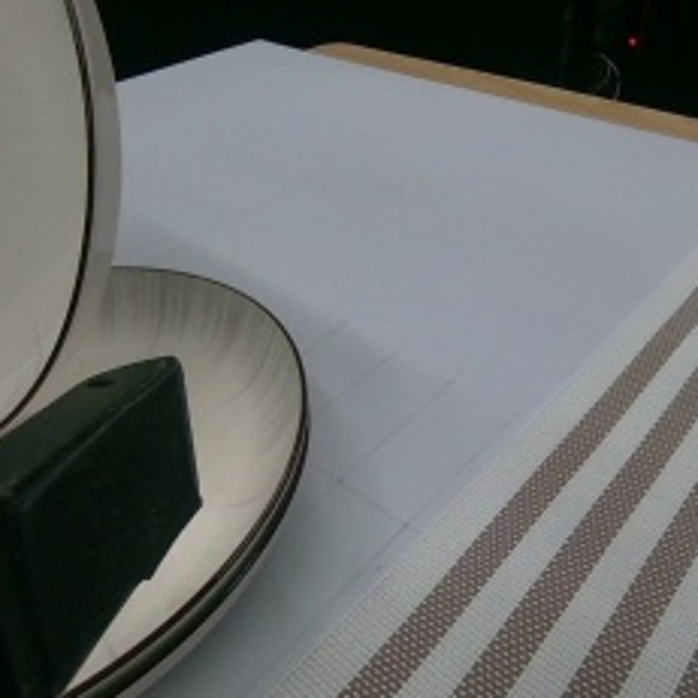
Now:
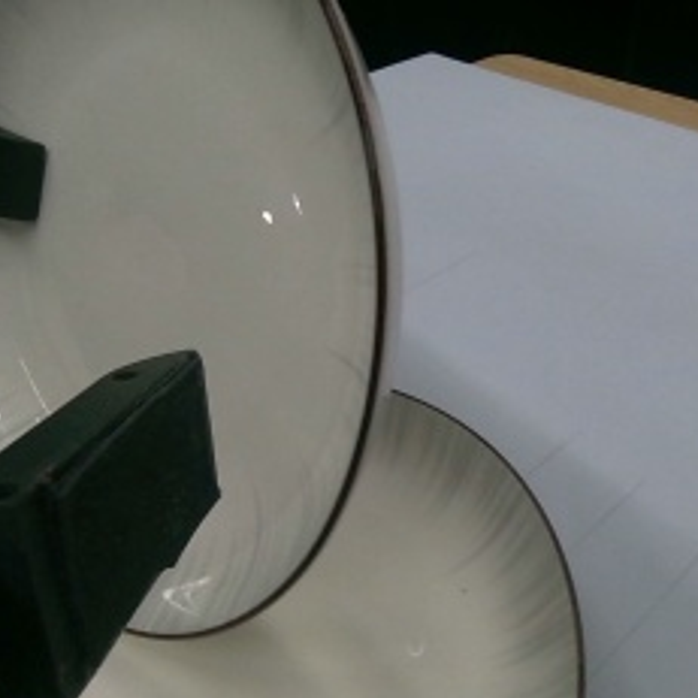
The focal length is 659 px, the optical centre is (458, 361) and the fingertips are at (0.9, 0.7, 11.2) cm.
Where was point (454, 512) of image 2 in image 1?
[230, 360]
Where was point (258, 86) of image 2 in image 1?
out of view
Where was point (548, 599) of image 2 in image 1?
[286, 404]
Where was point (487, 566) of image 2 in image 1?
[253, 394]
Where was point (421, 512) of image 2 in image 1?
[206, 363]
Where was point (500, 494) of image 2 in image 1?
[260, 337]
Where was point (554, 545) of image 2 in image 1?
[298, 367]
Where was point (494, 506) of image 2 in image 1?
[257, 348]
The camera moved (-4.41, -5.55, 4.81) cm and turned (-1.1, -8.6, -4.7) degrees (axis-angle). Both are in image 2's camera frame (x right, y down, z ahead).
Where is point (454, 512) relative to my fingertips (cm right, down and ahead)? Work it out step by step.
Match in image 1: (230, 360)
Lens distortion: small
With the camera's turn undone = (230, 360) rotated by (1.1, 8.6, 4.7) degrees = (337, 334)
Parallax in y = 334 - 512 = -178 px
Pixels from centre = 334 - 361 = -27 px
Depth = (focal length * move down - pixels from centre * move ahead) / parallax = (659 * (-5.55) - (-27) * 4.81) / (-178) = (-3657.45 - (-129.87)) / (-178) = -3527.58 / (-178) = 19.8 cm
Right of the camera = (x - centre x) * depth / focal length = (454 - 458) * 19.8 / 659 = -0.1 cm
Down from the camera = (y - centre y) * depth / focal length = (512 - 361) * 19.8 / 659 = 4.5 cm
From the fingertips = (right, down, depth) - fingertips = (-0.1, 4.5, 19.8) - (0.9, 0.7, 11.2) = (-1.0, 3.8, 8.6) cm
Would the fingertips close on that exact spot? no
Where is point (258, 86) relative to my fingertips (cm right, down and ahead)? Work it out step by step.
Match in image 1: out of view, so can't triangulate
Depth by eye ≈ 14.6 cm
Right of the camera = (x - centre x) * depth / focal length = (258 - 458) * 14.6 / 659 = -4.4 cm
Down from the camera = (y - centre y) * depth / focal length = (86 - 361) * 14.6 / 659 = -6.1 cm
From the fingertips = (right, down, depth) - fingertips = (-4.4, -6.1, 14.6) - (0.9, 0.7, 11.2) = (-5.3, -6.8, 3.4) cm
Would the fingertips close on that exact spot? no
